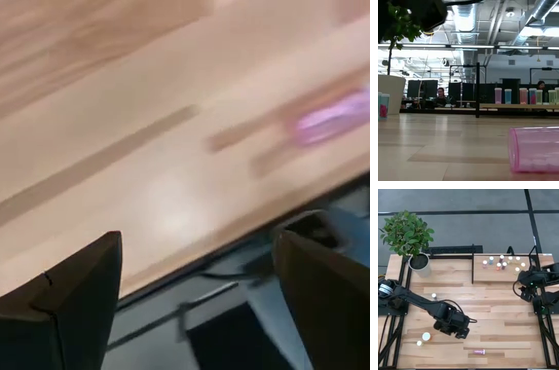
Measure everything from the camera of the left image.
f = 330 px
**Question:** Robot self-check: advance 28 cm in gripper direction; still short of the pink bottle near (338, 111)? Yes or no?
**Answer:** No.

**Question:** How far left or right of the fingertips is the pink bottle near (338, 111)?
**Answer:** 11.0 cm to the right.

